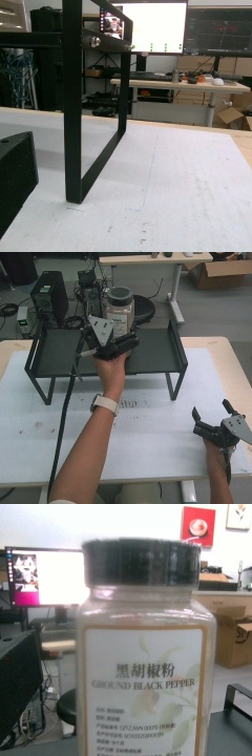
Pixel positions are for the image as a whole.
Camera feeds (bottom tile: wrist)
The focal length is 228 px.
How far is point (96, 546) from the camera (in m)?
0.105
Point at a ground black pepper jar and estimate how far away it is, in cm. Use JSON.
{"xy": [145, 656], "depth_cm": 9.8}
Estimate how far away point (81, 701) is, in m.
0.105
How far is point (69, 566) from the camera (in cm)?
142.6
